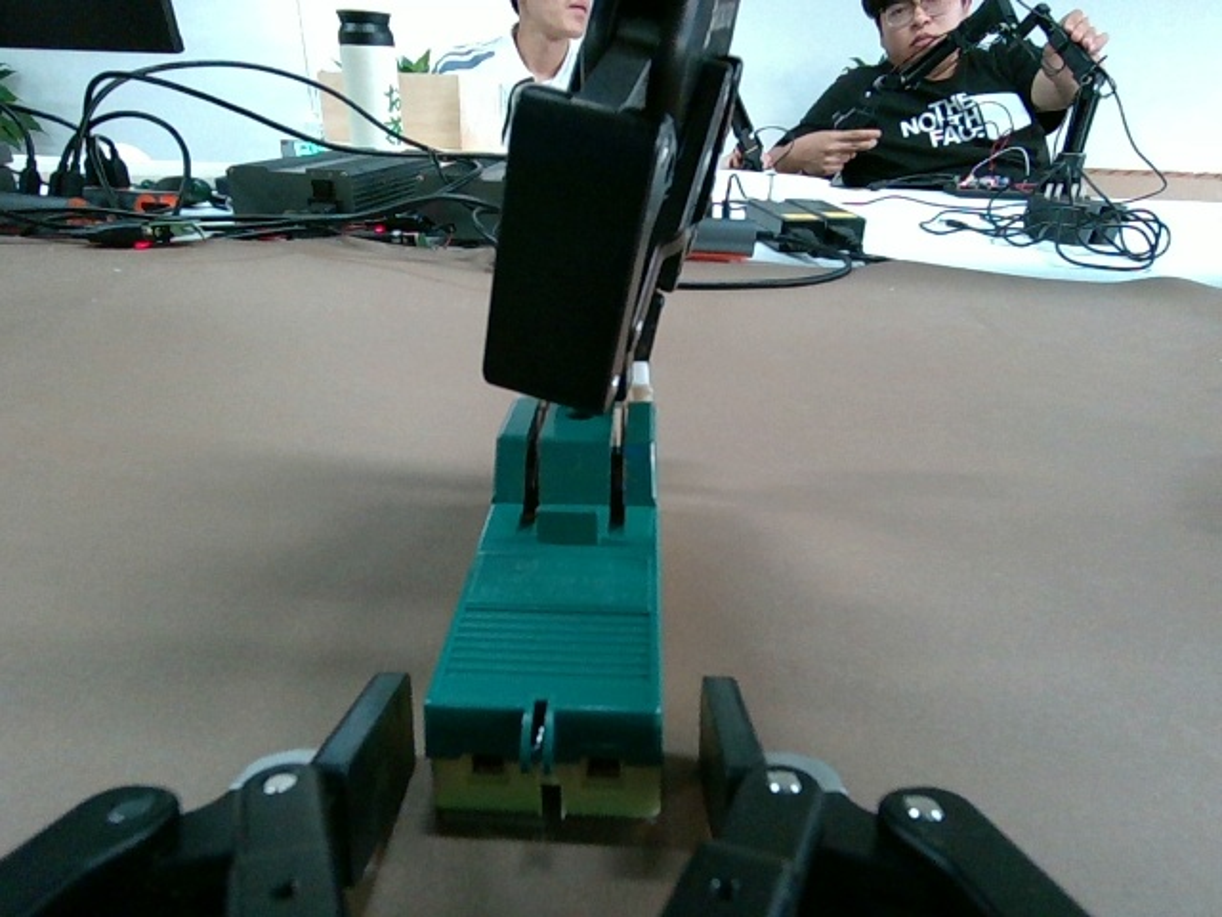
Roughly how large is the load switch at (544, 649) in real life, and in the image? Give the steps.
Physical span ≈ 9.3 cm
Opposite edges: (544, 425), (544, 826)
Span in pixels = 826 - 425 = 401 px
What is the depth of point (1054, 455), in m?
0.297
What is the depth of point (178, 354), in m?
0.377
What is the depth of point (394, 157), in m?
0.748
